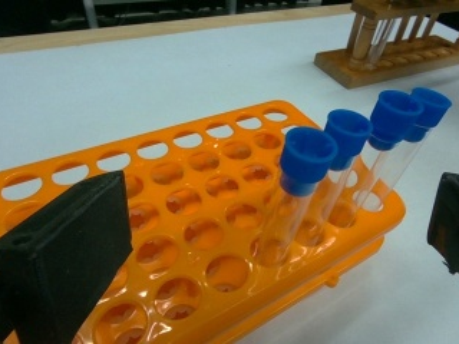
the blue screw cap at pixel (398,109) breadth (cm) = 1.5
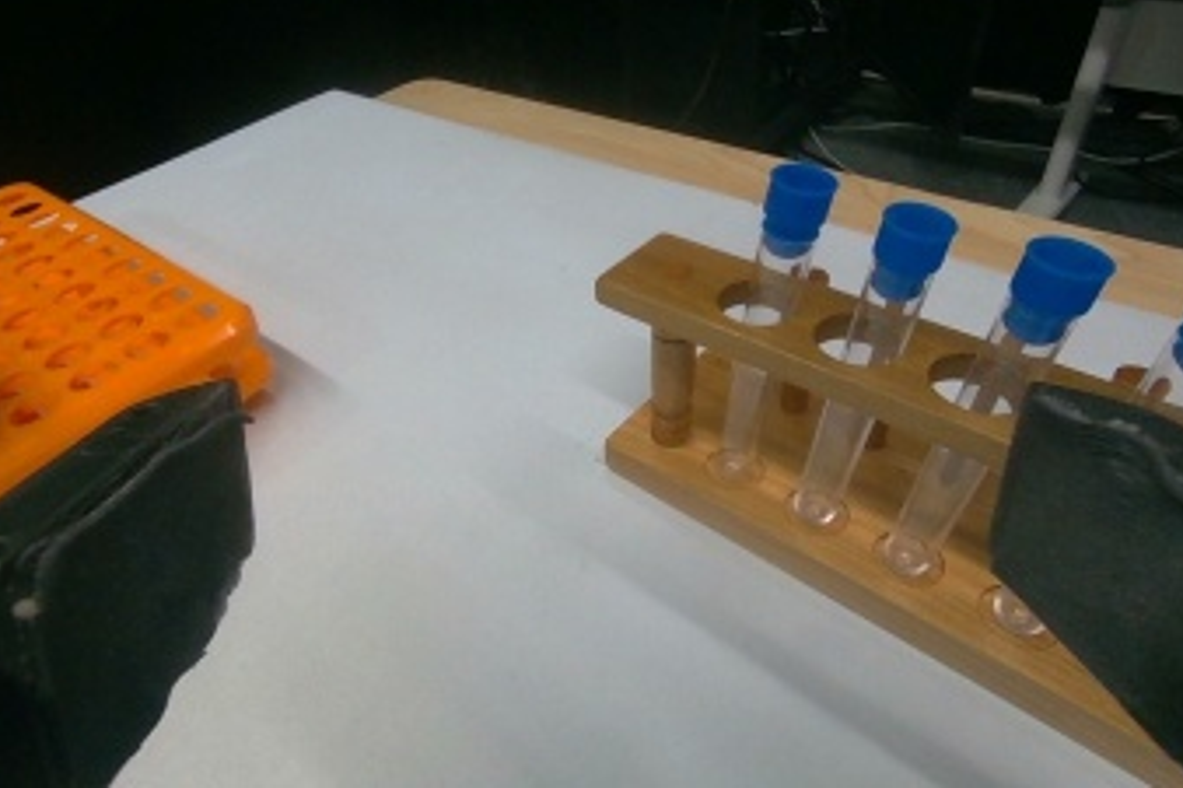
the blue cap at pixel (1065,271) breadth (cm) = 1.5
